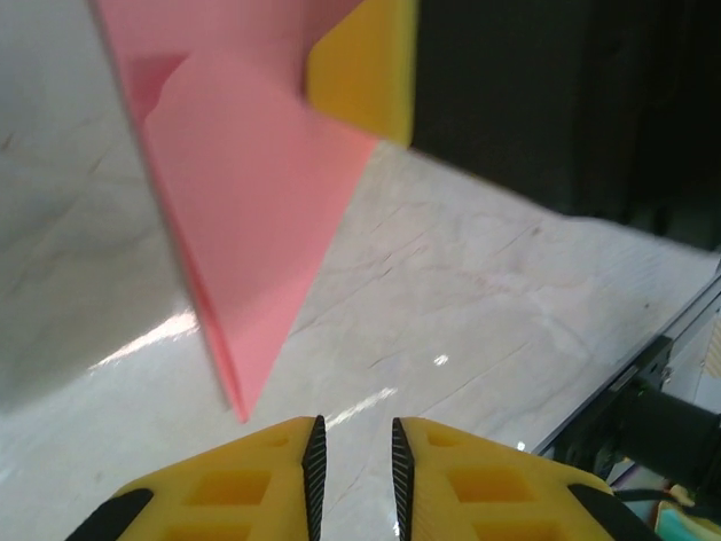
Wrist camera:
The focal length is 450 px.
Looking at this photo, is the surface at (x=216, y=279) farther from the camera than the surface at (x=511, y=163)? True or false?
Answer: true
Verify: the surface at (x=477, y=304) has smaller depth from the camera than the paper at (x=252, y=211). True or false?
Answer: false
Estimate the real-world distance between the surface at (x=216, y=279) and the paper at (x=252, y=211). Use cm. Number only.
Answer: 2.0
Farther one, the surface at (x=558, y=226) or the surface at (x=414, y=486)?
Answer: surface at (x=558, y=226)
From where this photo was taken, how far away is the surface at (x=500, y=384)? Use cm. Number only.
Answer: 24.1
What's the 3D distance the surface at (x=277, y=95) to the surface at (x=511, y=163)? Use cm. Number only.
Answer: 6.3
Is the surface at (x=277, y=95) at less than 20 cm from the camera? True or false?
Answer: true
